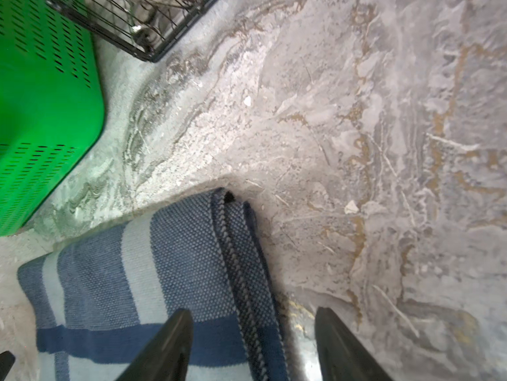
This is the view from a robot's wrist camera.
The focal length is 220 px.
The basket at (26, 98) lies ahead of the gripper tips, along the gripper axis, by 11.6 centimetres.
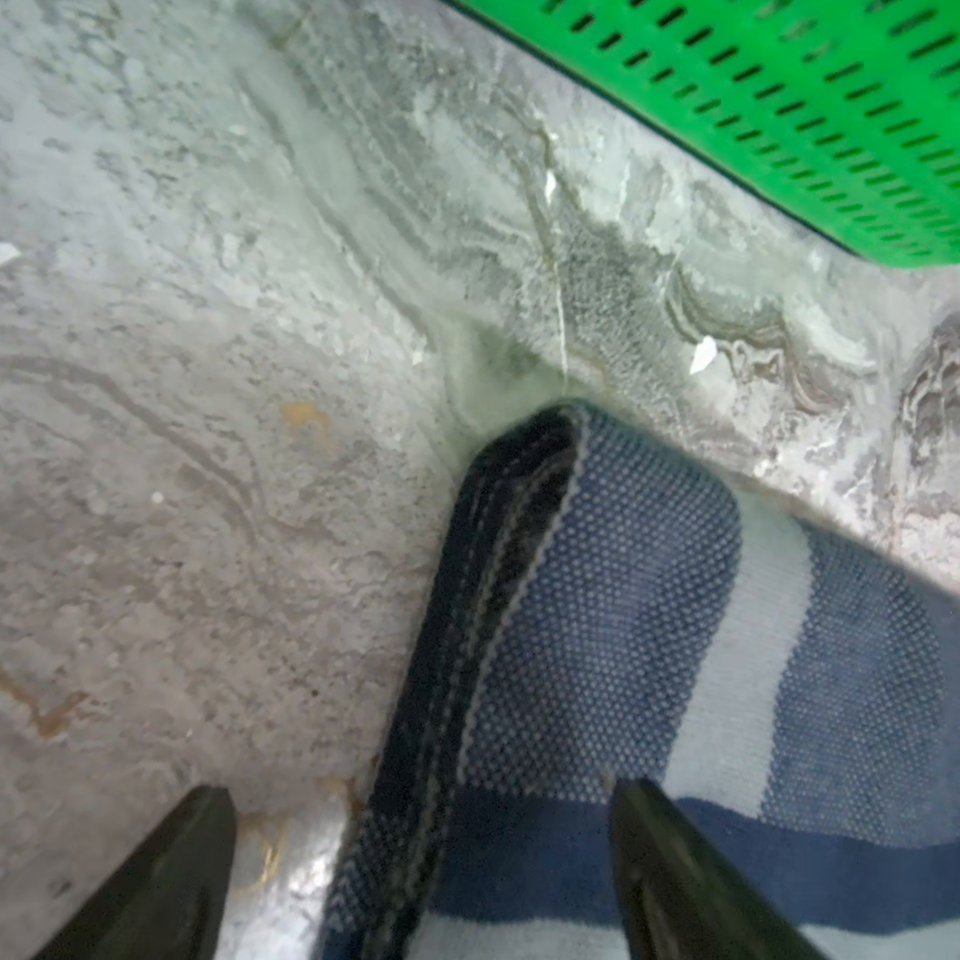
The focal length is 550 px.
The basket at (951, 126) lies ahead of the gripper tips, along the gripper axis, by 6.2 centimetres.
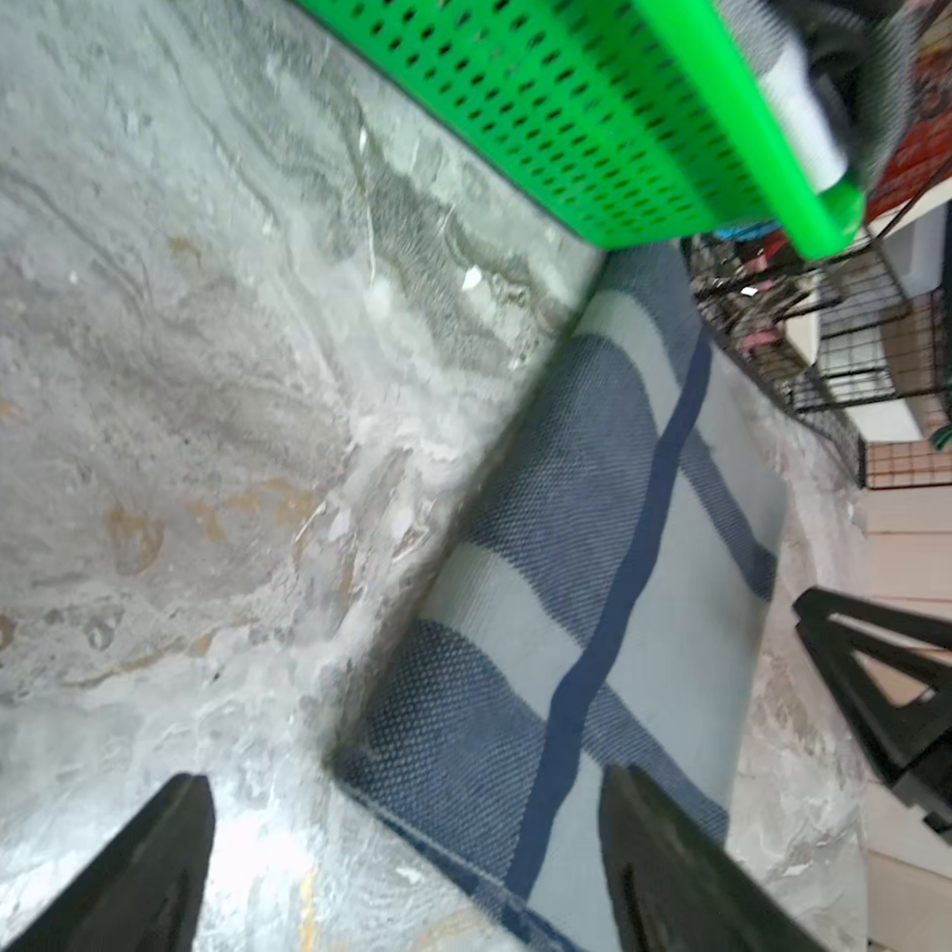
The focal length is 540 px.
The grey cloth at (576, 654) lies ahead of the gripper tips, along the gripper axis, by 9.9 centimetres.
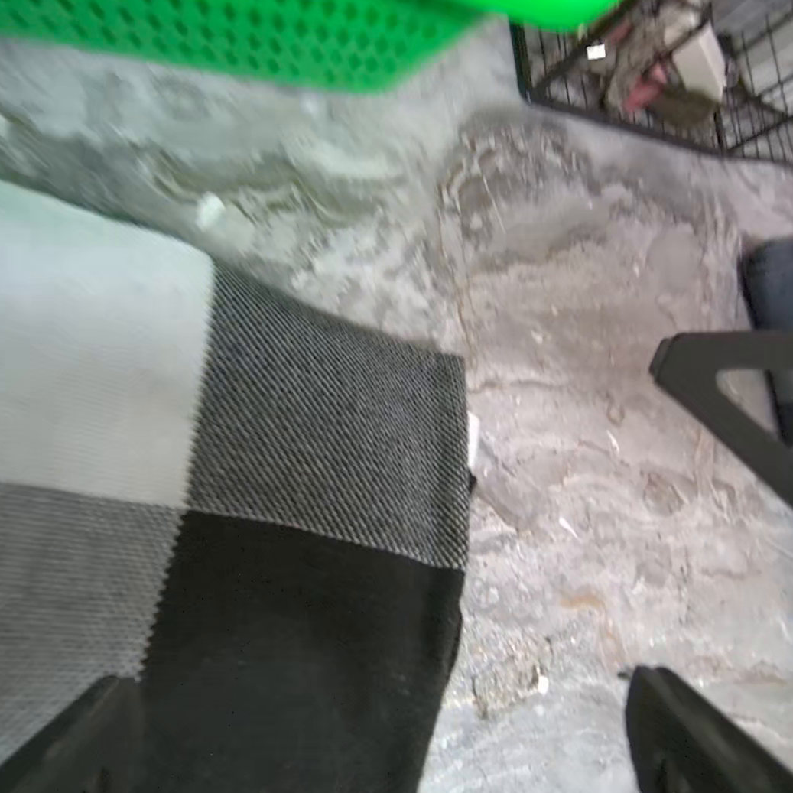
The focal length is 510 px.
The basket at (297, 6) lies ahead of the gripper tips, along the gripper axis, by 10.8 centimetres.
